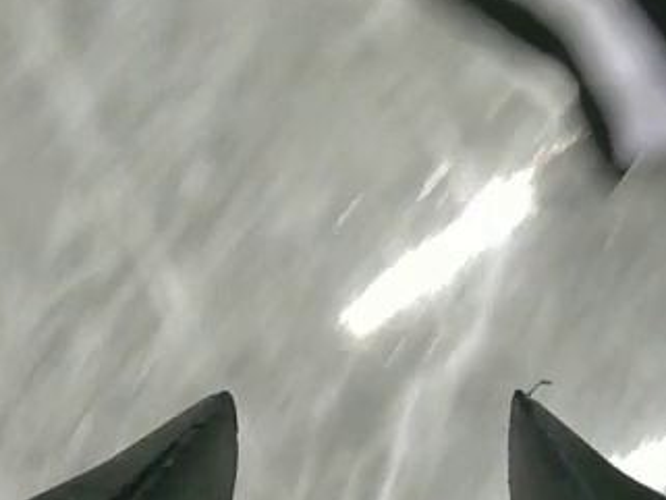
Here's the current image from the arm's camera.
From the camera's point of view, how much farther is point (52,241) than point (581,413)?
91 millimeters.
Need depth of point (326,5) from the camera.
213 millimeters.
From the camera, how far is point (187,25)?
239 millimeters.
